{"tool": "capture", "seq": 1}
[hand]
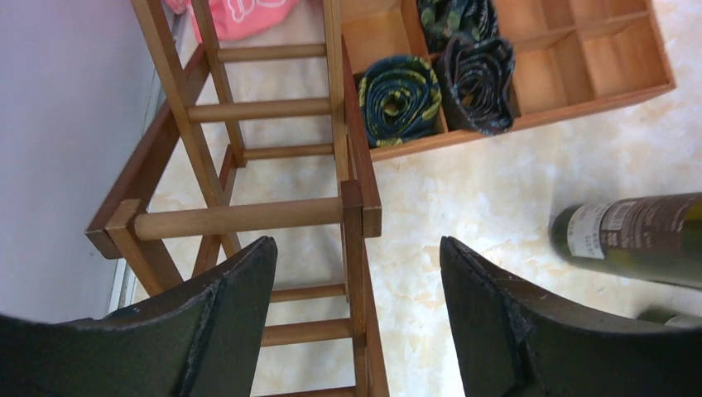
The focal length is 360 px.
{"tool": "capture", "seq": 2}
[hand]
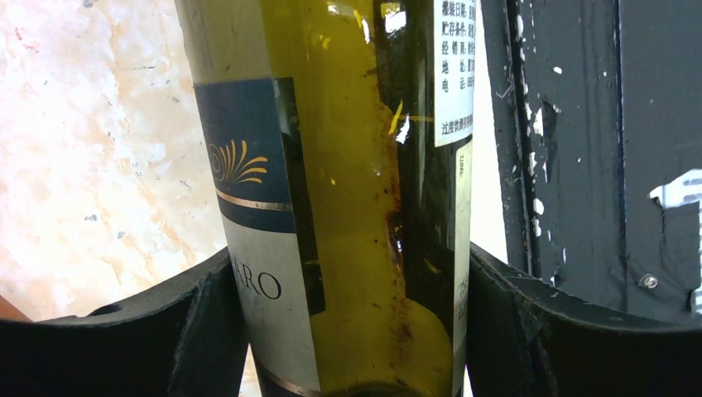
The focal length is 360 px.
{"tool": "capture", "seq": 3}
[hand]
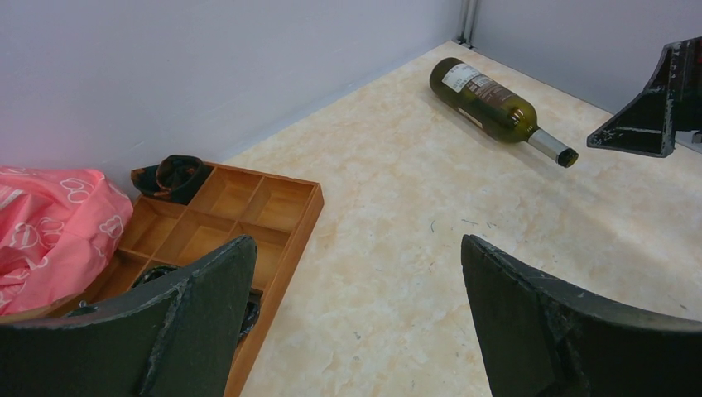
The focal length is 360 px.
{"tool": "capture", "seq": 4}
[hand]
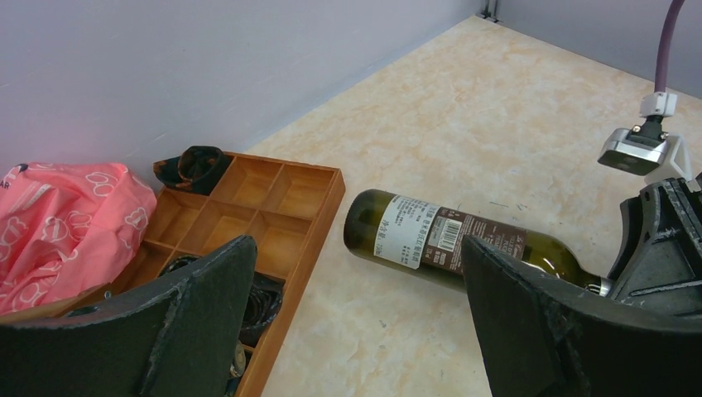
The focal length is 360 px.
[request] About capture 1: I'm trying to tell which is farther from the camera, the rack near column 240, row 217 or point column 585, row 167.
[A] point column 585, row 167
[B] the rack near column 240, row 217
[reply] [A] point column 585, row 167
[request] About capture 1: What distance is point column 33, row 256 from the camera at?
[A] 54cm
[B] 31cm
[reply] [B] 31cm
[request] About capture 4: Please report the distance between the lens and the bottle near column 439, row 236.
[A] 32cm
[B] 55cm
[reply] [A] 32cm
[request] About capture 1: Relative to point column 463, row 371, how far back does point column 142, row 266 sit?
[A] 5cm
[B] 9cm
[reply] [A] 5cm
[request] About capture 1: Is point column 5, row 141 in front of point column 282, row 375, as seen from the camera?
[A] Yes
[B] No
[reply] [A] Yes
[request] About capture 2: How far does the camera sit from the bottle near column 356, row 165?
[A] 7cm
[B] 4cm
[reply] [A] 7cm
